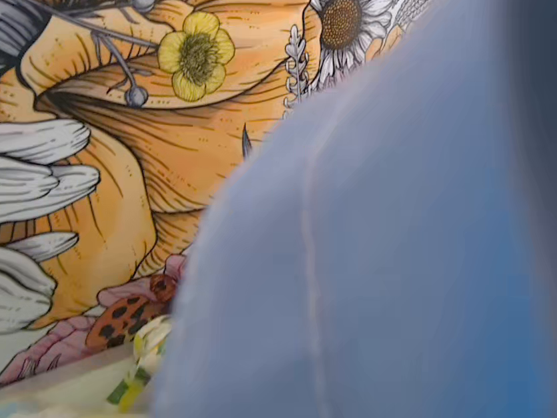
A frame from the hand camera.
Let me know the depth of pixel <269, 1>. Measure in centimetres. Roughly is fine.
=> 37 cm.
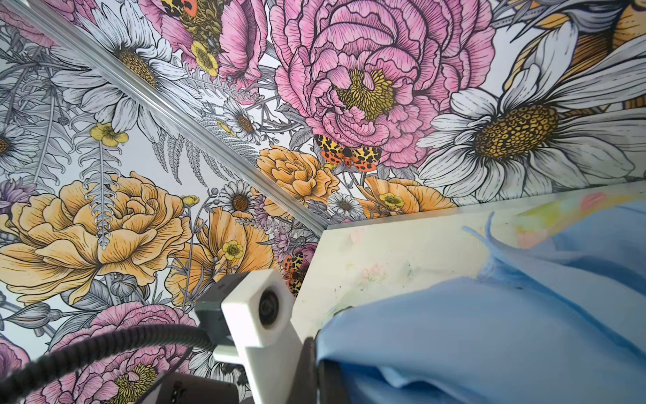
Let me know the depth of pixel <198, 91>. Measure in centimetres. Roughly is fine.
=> 58 cm.
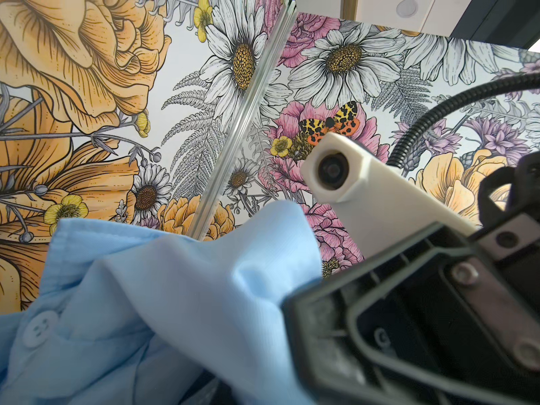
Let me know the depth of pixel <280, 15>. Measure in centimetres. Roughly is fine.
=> 67 cm.
